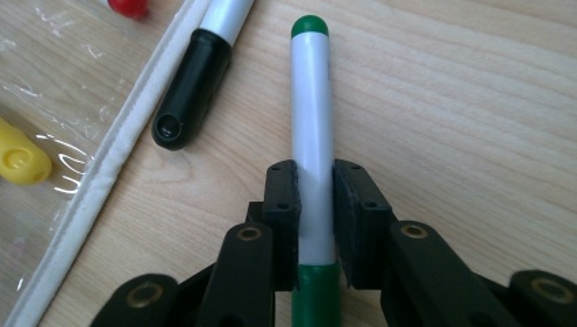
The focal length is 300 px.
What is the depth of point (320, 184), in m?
0.087
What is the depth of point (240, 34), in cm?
12.6
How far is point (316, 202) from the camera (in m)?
0.086
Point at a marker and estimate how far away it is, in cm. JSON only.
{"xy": [195, 82], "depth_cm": 11.2}
